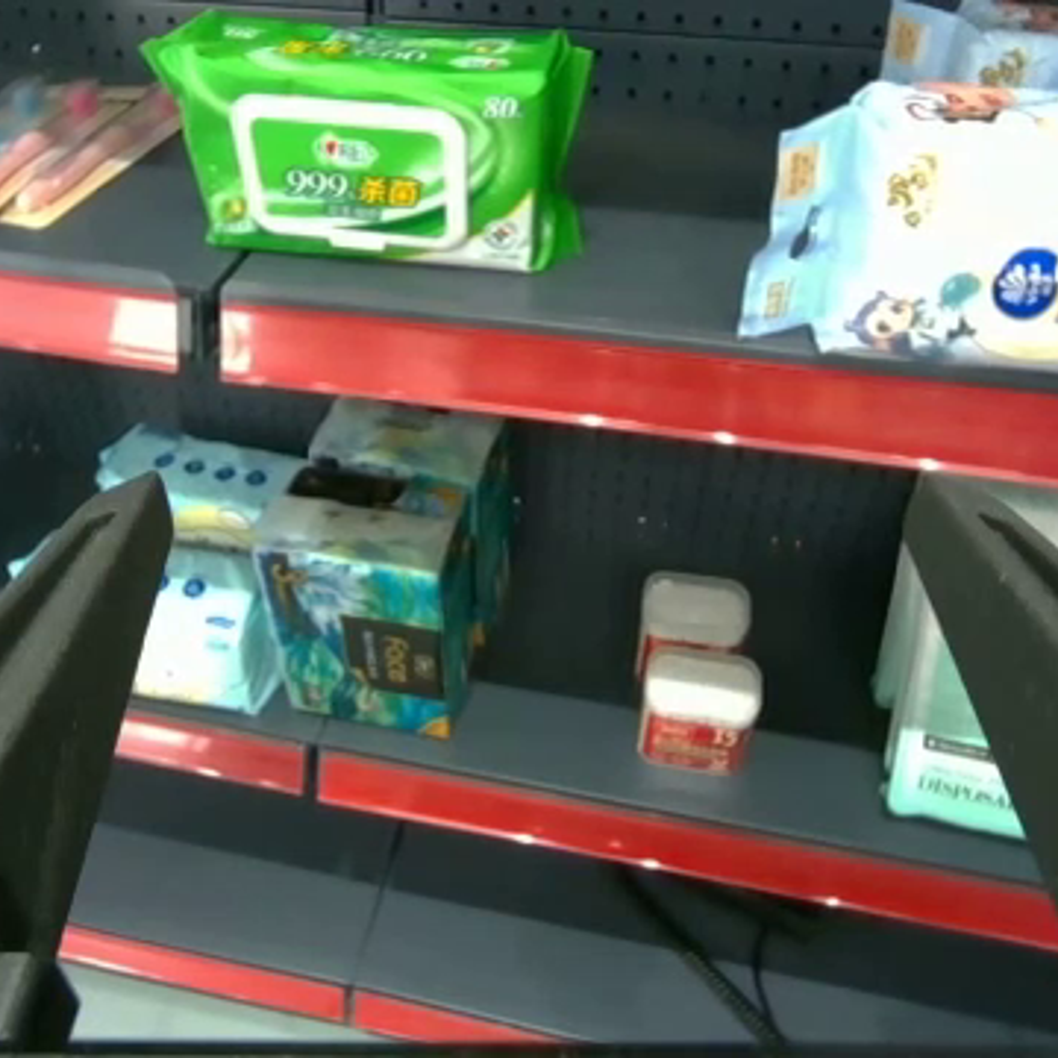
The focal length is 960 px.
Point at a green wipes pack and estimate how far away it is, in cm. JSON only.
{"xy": [377, 136], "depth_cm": 44.4}
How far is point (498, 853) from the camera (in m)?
1.027
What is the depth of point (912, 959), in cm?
95.5
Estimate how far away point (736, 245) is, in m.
0.513
